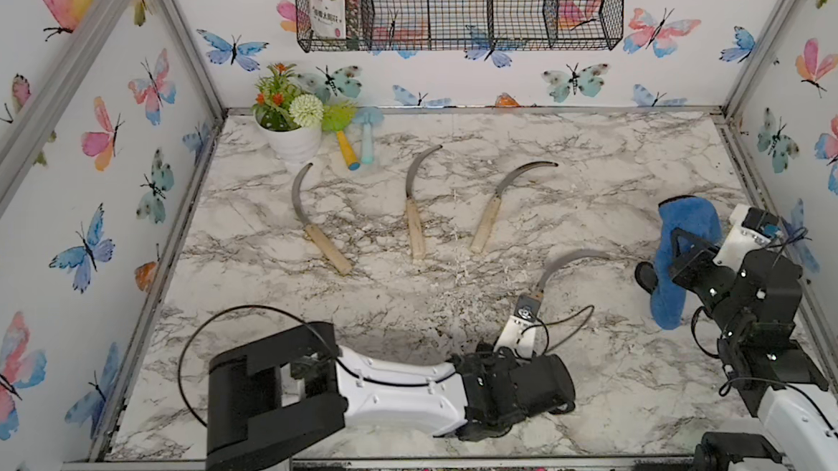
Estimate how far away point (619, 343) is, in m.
0.895
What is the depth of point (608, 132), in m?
1.196
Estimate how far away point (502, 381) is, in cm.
64.2
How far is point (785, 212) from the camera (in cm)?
108.9
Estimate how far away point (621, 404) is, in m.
0.833
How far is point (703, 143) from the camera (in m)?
1.177
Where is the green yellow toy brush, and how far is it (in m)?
(336, 119), 1.198 m
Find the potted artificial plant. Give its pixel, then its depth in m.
(289, 117), 1.029 m
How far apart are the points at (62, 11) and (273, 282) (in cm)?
53.6
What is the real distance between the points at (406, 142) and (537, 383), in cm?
66.1
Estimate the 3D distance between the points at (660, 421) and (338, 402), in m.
0.586
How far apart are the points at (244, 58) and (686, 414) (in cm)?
106.6
